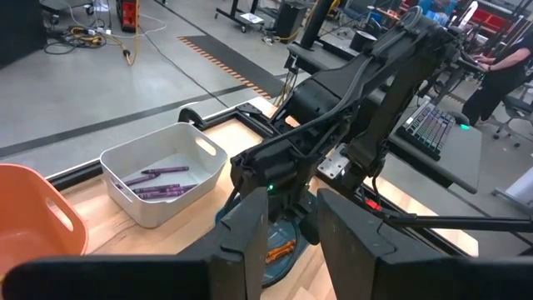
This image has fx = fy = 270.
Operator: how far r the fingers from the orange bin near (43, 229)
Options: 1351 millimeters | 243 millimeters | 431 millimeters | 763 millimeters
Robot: 431 millimeters
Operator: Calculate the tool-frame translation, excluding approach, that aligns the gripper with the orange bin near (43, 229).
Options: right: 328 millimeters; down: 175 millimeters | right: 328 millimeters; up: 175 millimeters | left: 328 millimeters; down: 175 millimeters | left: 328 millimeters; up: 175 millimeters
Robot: left: 328 millimeters; down: 175 millimeters
